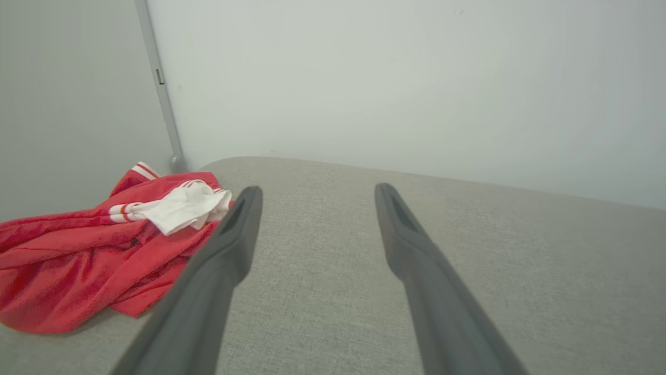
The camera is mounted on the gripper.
Query: Compute the depth of the surface at (328, 124) in camera coordinates. Report lengths in cm.
Result: about 65.2cm
Query: What's the camera's distance to the surface at (55, 327), in cm?
Result: about 21.5cm
Query: I'd like to know the distance between the surface at (353, 275) and the surface at (55, 327). Report lengths in cm.
Result: about 24.6cm
Query: I need the actual distance from the surface at (46, 232) to the surface at (297, 256), not the on-screen one. Report lengths in cm.
Result: about 22.1cm
Query: Which has more distance from the camera: the surface at (297, 256) or the surface at (461, 36)?
Result: the surface at (461, 36)
Query: the depth at the surface at (340, 245), in cm?
Result: about 30.6cm
Query: 14cm — is the surface at (353, 275) closer than that to the camera? (Y/N)
Result: N
